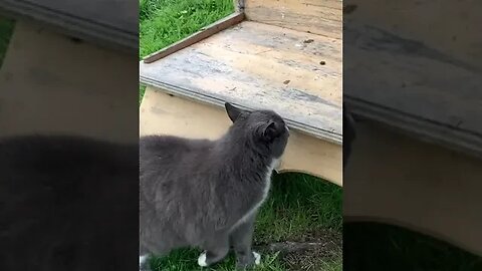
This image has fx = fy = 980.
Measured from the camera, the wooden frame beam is 7.8 feet away.
